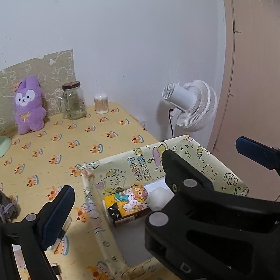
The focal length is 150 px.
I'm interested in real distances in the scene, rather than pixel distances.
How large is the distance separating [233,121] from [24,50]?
4.517 feet

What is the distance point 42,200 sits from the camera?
0.779 feet

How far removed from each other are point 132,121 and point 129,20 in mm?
502

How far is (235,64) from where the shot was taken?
0.815m

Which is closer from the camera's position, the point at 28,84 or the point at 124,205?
the point at 124,205

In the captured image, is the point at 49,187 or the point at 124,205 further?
the point at 49,187

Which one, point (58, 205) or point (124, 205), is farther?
point (124, 205)

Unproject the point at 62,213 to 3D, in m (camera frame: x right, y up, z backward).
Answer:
(-0.051, -0.048, -0.079)

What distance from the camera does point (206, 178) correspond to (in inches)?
2.85

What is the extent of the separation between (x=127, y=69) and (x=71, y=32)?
1.067ft

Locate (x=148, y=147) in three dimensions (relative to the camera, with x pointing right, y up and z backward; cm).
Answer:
(1.3, -1.2, -23.2)

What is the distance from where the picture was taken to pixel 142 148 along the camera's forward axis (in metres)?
0.229

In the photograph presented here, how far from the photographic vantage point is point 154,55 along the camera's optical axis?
68.8 cm

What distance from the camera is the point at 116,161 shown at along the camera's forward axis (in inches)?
8.29

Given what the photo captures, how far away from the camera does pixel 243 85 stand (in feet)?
2.714

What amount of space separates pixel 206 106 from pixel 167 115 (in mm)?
333

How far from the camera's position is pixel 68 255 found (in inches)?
6.22
